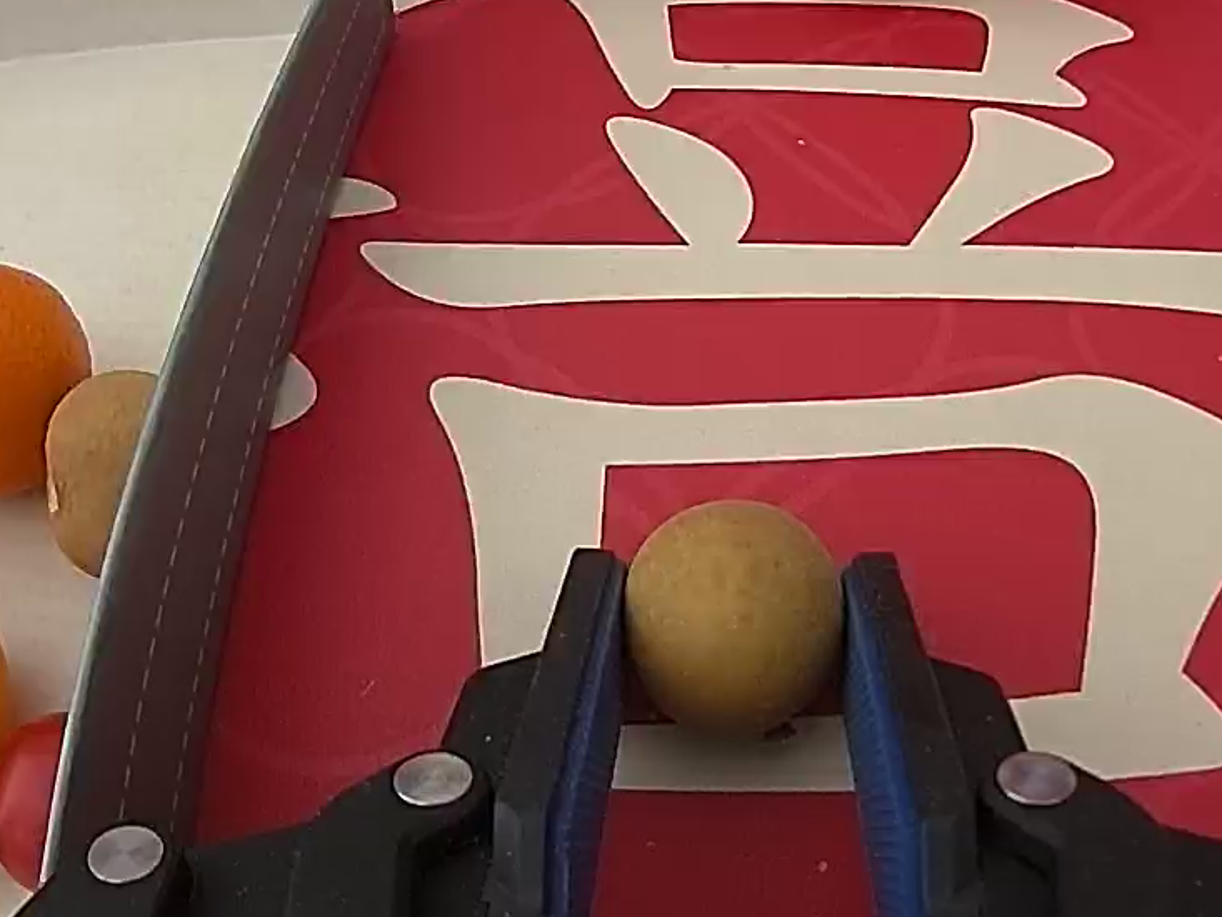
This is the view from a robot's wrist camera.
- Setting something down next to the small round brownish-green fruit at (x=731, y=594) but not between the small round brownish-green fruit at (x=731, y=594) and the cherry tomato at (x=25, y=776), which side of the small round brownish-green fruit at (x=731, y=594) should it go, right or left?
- right
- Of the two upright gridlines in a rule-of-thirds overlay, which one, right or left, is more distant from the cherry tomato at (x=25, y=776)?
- right
